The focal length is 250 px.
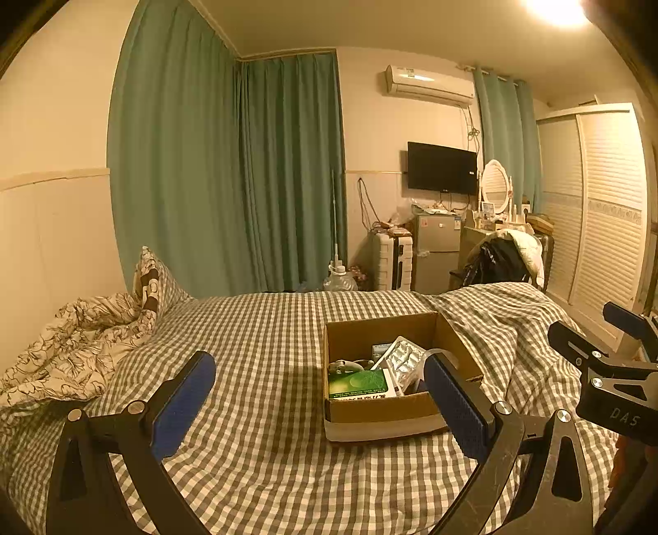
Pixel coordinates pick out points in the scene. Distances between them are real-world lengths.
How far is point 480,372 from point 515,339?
0.902ft

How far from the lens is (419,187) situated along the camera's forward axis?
1.971 m

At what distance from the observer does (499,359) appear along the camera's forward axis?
40.0cm

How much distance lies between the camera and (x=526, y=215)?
1.894m

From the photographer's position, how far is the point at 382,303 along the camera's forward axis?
648 millimetres

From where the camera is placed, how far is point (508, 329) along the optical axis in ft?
1.516

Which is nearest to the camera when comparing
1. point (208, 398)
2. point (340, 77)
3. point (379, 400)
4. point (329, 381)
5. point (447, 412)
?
point (447, 412)

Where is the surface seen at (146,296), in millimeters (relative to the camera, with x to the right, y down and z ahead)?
(-433, 35, 527)

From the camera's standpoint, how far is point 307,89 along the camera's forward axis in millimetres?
1792

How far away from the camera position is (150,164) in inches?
32.58

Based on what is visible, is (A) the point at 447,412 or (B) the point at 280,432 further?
(B) the point at 280,432

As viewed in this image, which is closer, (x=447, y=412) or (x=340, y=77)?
(x=447, y=412)

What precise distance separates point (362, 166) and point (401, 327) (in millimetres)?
1920

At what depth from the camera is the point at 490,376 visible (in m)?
0.388

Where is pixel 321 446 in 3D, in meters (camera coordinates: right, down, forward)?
(0.003, 0.235, 0.309)

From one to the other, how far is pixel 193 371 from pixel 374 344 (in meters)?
0.384

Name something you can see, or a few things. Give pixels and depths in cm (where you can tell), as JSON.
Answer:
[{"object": "suitcase", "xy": [392, 261], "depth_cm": 180.7}, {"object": "crumpled floral quilt", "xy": [70, 350]}, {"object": "louvred wardrobe", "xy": [596, 214]}, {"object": "green packet", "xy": [357, 384], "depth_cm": 31.7}, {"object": "small fridge", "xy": [438, 251], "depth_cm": 180.6}, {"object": "checked bedspread", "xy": [254, 337], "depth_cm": 55.9}]

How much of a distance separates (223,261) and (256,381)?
1374 mm
